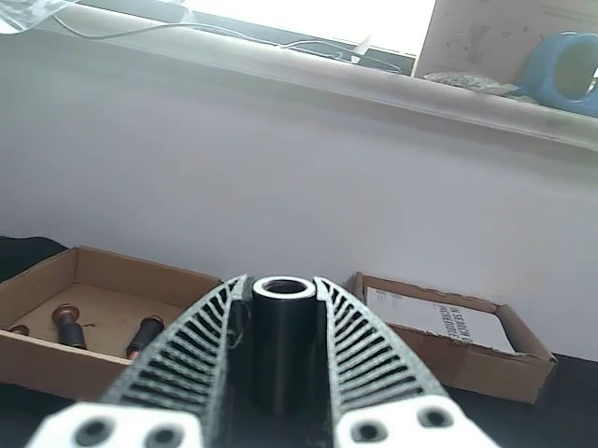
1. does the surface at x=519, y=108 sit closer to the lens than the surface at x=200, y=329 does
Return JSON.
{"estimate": false}
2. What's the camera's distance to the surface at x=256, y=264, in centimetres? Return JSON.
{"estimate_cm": 51.6}
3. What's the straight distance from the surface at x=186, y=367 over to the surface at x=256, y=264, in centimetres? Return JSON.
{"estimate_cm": 42.6}
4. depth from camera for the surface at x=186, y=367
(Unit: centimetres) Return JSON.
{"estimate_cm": 9.1}
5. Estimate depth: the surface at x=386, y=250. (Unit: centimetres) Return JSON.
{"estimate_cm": 49.7}
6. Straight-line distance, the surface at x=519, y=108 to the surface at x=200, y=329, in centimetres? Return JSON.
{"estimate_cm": 40.1}
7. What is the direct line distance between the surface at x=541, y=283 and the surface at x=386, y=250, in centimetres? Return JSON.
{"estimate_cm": 18.0}
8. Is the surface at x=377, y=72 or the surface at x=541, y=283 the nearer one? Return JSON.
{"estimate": "surface at x=377, y=72"}
